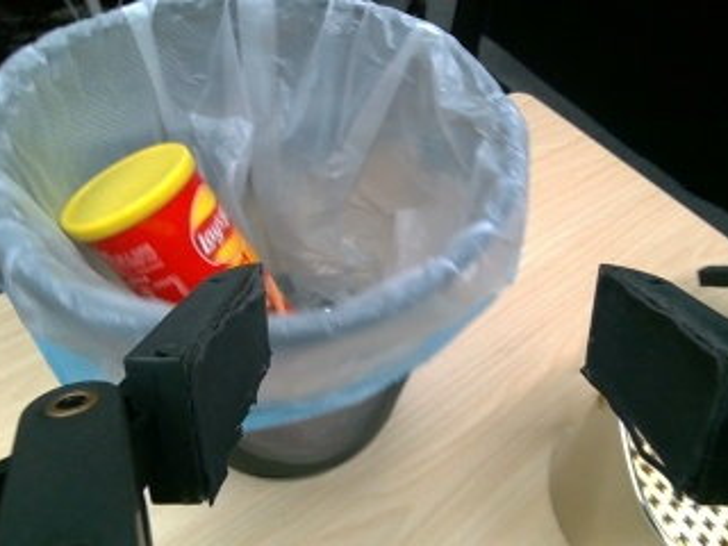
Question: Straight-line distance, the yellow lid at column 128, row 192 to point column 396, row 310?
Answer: 15.3 centimeters.

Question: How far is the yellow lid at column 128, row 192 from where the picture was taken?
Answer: 24.2 centimeters.

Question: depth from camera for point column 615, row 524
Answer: 30.2 centimeters.

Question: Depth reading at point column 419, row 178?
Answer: 31.4 centimeters.

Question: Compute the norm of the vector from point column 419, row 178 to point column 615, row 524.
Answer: 25.2 centimeters.

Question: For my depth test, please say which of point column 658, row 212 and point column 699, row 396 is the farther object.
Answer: Point column 658, row 212.

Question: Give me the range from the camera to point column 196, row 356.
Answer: 7.0 centimeters.

